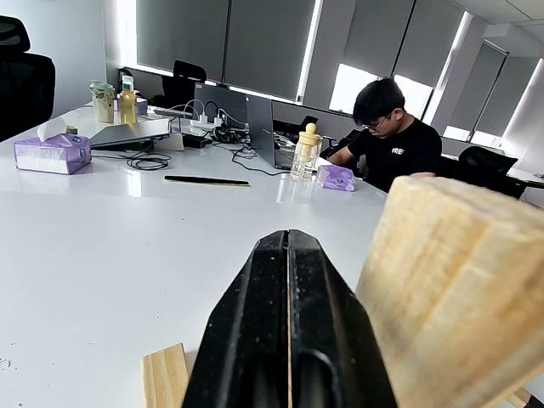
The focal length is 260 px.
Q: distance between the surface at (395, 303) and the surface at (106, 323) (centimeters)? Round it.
28 centimeters
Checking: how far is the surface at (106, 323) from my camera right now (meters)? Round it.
0.26 meters
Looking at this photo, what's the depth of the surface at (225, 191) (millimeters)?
654 millimeters
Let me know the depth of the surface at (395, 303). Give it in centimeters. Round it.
8 centimeters
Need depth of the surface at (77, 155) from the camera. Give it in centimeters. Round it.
57 centimeters
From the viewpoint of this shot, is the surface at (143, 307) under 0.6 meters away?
yes
